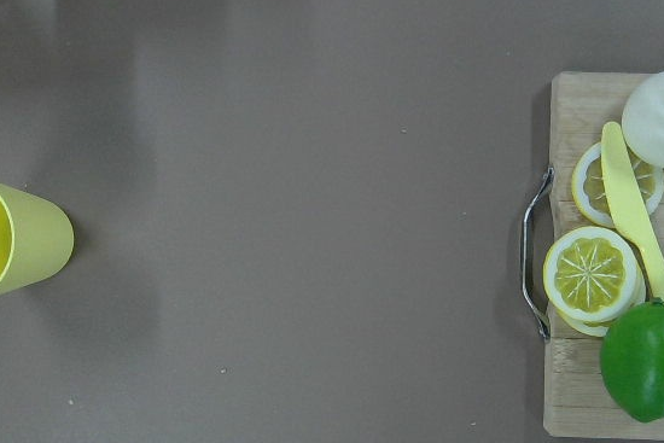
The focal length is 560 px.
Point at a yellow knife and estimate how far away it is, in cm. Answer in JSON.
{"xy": [628, 199], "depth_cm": 35.2}
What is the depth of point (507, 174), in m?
0.38
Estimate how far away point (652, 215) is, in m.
0.36
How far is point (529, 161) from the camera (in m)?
0.38
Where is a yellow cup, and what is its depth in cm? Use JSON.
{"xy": [16, 240], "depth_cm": 31.1}
